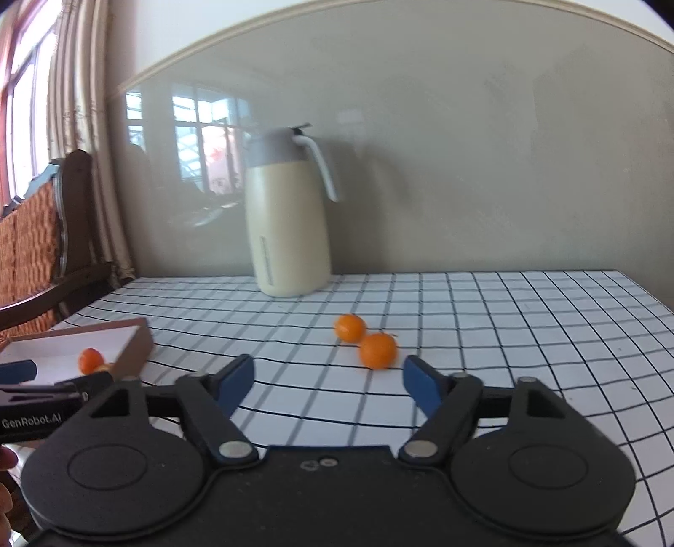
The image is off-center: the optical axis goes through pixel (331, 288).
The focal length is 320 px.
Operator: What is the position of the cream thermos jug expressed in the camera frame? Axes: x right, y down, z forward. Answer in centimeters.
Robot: (-6.8, -13.6, 45.9)
